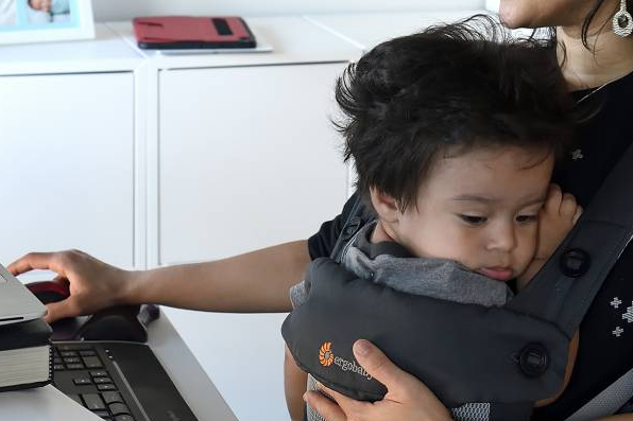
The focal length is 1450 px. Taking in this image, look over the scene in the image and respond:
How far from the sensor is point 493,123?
1.25m

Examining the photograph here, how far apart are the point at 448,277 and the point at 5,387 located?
39 cm

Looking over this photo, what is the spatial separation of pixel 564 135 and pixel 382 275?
0.67 feet

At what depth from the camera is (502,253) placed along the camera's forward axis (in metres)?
1.29

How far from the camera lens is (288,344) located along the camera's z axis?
136 cm

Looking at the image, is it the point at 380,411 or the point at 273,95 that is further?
the point at 273,95

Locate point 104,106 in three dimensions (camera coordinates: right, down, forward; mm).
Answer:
(-354, -174, 2412)

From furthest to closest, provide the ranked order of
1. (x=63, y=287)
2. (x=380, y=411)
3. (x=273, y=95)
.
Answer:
(x=273, y=95), (x=63, y=287), (x=380, y=411)

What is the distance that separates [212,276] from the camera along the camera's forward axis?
5.27 feet

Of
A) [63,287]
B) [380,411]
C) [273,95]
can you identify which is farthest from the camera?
[273,95]

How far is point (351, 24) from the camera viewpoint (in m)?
2.72

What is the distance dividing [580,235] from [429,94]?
182mm

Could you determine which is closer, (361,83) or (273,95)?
(361,83)

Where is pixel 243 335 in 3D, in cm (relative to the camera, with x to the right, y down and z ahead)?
(-13, 22, 259)

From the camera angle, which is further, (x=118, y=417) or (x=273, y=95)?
(x=273, y=95)

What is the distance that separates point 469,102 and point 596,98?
19cm

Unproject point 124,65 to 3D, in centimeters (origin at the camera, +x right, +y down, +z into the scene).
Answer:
(-32, -24, 240)

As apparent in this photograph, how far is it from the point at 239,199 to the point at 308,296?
46.2 inches

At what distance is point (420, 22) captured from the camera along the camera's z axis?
108 inches

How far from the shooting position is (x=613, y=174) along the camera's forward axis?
1.30 m

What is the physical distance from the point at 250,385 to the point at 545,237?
1376 mm

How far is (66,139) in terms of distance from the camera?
2403 millimetres

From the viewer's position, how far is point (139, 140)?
244 centimetres
